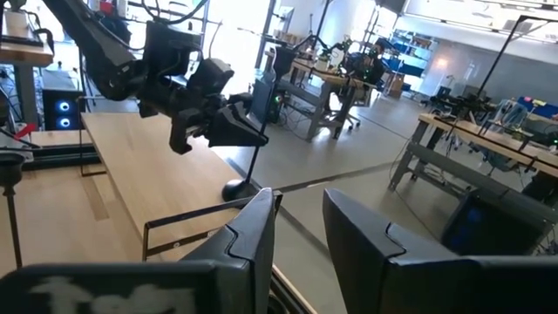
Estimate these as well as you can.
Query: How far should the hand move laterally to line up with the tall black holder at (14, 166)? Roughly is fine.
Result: 12 in to the left.
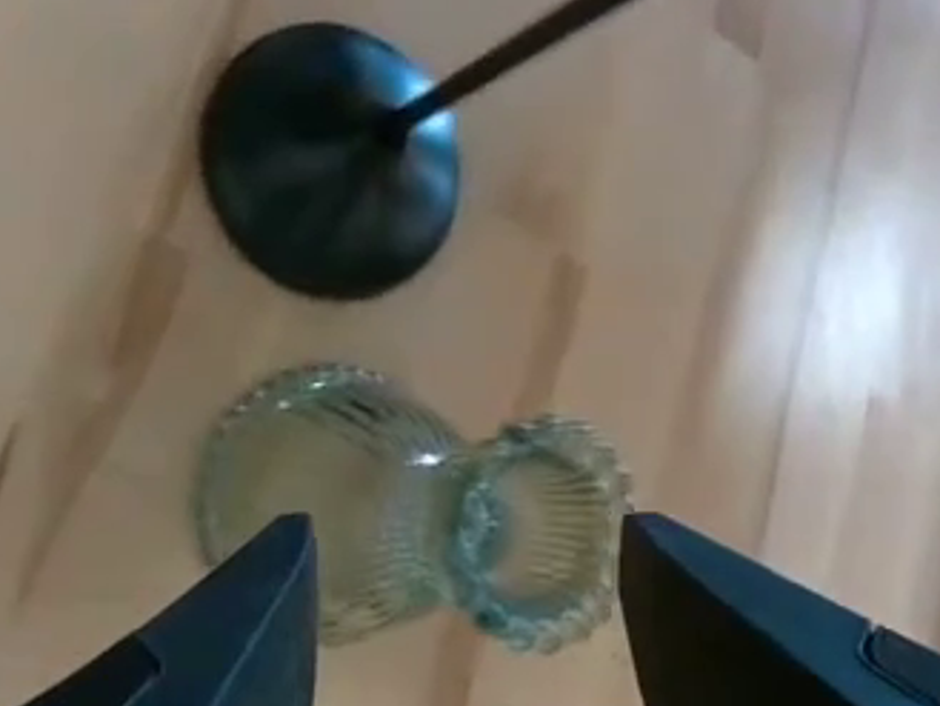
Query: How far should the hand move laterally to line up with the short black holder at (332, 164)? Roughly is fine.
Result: 1 in to the left.
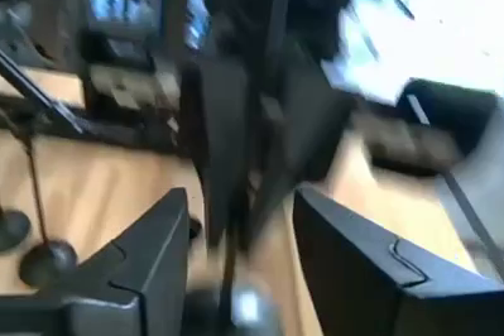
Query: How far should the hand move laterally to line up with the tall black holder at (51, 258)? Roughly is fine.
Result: 8 in to the left.
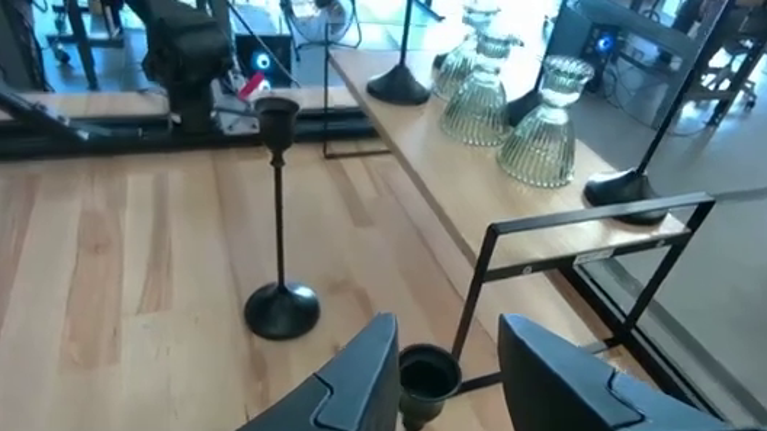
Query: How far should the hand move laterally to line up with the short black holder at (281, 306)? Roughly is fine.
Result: 5 in to the left.
